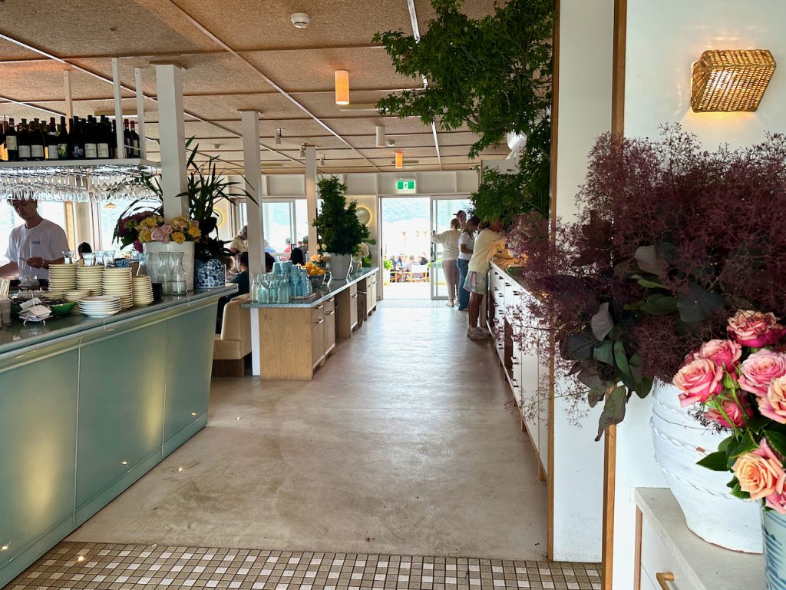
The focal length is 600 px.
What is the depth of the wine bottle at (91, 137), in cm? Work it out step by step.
Edges: (90, 115), (91, 159)
Actual size ≈ 32.6 cm
Size in the image = sqrt((91 - 90)^2 + (159 - 115)^2) = 44 px
Distance = focal length * actual size / size in the image = 600 * 32.6 / 44 = 444.5 cm
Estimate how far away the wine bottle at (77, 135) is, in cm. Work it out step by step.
Edges: (75, 116), (77, 159)
Actual size ≈ 32.3 cm
Size in the image = sqrt((77 - 75)^2 + (159 - 116)^2) = 43 px
Distance = focal length * actual size / size in the image = 600 * 32.3 / 43 = 450.7 cm
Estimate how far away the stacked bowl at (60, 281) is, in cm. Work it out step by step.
Edges: (62, 263), (62, 294)
Actual size ≈ 18.6 cm
Size in the image = 294 - 263 = 31 px
Distance = focal length * actual size / size in the image = 600 * 18.6 / 31 = 360.0 cm
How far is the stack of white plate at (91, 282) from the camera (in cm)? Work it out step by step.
Edges: (90, 265), (90, 294)
Actual size ≈ 17.5 cm
Size in the image = 294 - 265 = 29 px
Distance = focal length * actual size / size in the image = 600 * 17.5 / 29 = 362.1 cm
